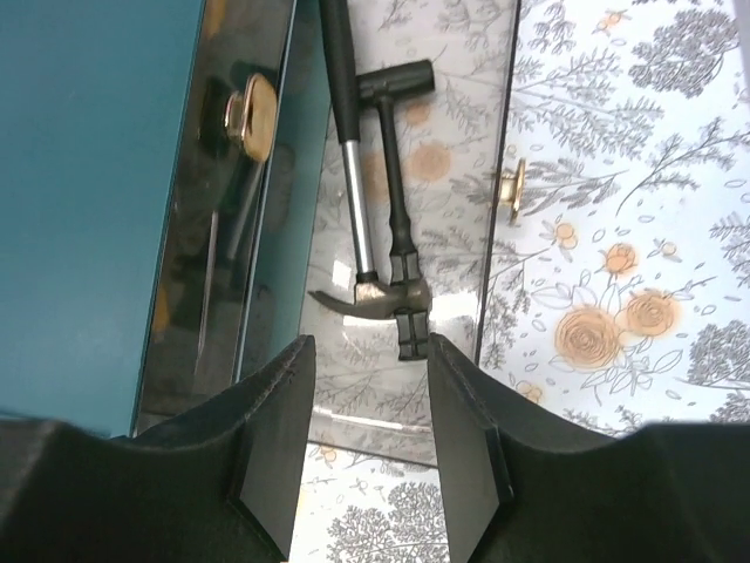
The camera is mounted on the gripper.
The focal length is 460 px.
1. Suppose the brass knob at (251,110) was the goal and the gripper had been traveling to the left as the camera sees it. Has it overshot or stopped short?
stopped short
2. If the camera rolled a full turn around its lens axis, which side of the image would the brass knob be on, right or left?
left
